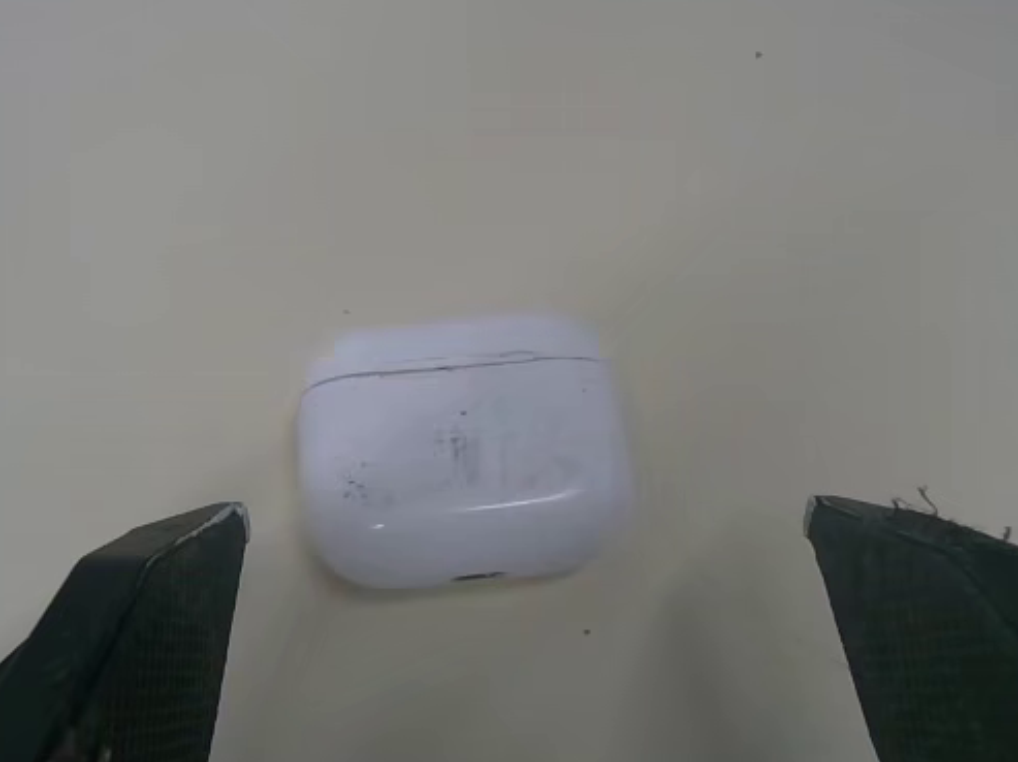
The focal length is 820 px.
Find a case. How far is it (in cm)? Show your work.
Pixel: (457, 459)
Edge pixels: (298, 467), (625, 437)
Span in pixels = √((625 − 298)² + (467 − 437)²) = 328 px
Physical span ≈ 4.4 cm
Distance = focal length × physical span / span in pixels = 820 × 4.4 / 328 = 11.0 cm
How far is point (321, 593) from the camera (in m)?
0.117
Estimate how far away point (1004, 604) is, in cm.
6.7
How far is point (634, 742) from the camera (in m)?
0.109
